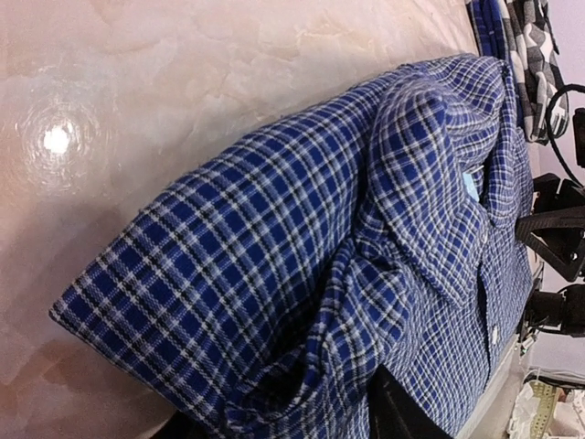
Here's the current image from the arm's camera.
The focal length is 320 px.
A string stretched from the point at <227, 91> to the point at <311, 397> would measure 8.8 cm.
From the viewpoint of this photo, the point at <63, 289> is 6.5 cm away.
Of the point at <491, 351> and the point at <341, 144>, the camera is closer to the point at <341, 144>.
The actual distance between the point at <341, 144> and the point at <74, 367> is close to 9.8 cm.
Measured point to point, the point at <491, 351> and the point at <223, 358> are 18.8 cm apart.
